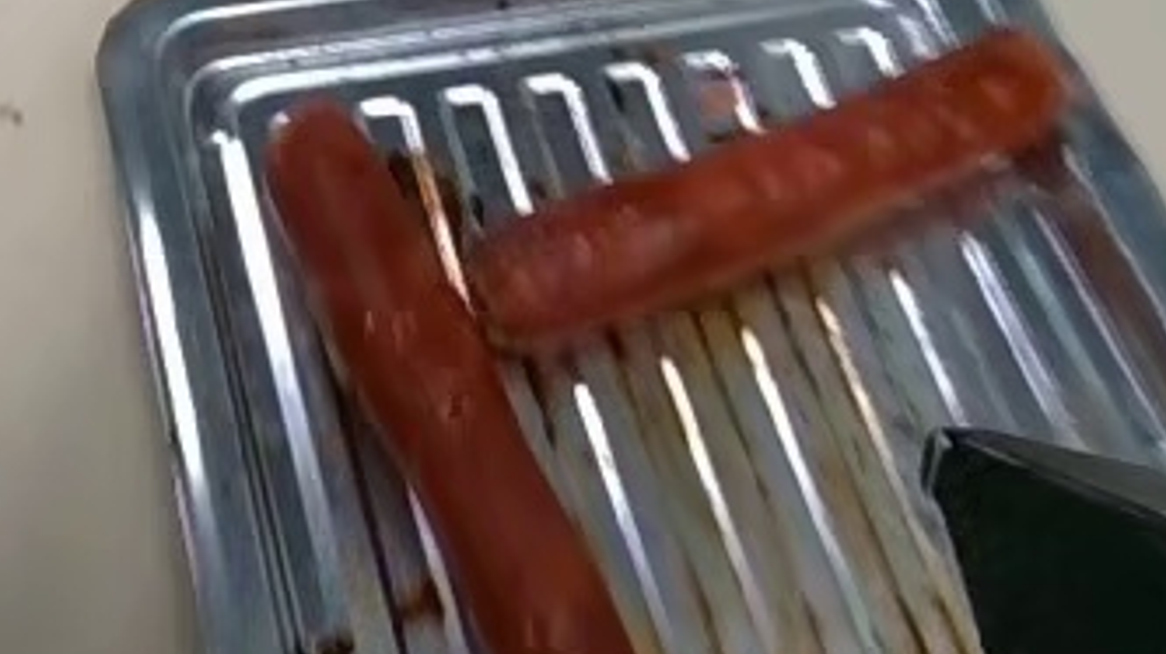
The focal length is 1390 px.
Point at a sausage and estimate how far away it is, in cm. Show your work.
Location: (414, 365)
Edge pixels: (397, 463), (511, 409)
Apparent span = sqrt((511 - 397)^2 + (463 - 409)^2) = 126 px
True span: about 1.4 cm
Distance from the camera = focal length * true span / apparent span = 1390 * 1.4 / 126 = 15.4 cm
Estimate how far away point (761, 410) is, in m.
0.18
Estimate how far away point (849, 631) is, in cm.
16.2
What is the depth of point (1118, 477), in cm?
8.2
